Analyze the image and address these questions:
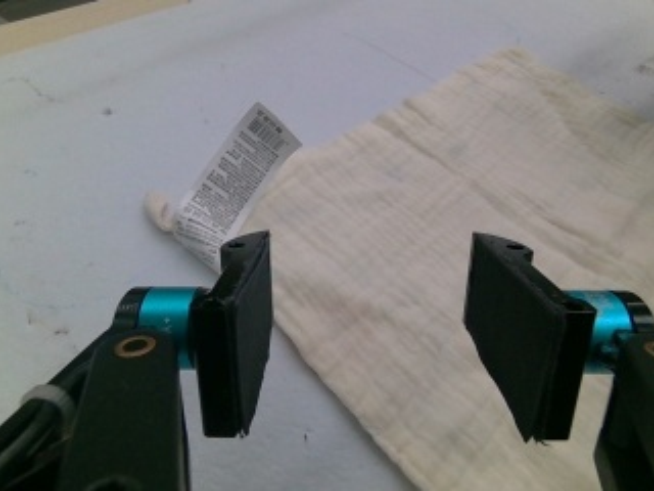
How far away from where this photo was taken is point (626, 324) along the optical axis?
76mm

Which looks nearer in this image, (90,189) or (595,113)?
(90,189)

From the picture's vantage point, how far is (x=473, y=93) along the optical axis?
0.314m

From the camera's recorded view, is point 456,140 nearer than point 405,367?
No

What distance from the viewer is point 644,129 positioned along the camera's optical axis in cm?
30.6

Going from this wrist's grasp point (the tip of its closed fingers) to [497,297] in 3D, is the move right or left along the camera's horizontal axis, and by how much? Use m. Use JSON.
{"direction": "right", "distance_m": 0.025}

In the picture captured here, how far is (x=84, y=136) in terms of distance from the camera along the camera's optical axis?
0.248 m

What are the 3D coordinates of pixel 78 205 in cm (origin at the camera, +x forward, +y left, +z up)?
(21.7, 12.2, 2.0)

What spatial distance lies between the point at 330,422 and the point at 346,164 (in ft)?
0.470

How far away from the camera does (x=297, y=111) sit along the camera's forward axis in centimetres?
28.1

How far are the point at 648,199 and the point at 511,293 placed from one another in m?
0.238

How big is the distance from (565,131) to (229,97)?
223 millimetres

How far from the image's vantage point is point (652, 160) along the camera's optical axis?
28.7cm

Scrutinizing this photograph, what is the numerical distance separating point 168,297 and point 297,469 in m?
0.103

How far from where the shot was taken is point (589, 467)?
0.541ft

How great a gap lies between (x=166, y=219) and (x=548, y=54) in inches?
13.02

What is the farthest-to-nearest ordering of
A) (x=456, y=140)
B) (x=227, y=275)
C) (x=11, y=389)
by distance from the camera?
(x=456, y=140), (x=11, y=389), (x=227, y=275)

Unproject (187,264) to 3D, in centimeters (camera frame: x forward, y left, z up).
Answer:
(20.3, 6.4, -0.9)

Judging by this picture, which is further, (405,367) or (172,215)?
(172,215)

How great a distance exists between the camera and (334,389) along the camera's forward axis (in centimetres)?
17.4

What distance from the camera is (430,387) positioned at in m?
0.178

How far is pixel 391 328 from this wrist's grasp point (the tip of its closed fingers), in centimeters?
8.6

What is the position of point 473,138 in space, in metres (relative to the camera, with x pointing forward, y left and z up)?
(0.282, -0.093, 0.068)

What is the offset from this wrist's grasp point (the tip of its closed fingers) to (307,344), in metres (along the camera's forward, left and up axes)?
(0.071, 0.018, -0.034)

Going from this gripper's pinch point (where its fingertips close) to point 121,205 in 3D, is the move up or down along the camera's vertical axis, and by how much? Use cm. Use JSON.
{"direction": "up", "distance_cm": 2.7}

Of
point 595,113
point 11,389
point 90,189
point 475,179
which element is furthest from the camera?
point 595,113

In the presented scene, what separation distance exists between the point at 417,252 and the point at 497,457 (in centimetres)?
9.6
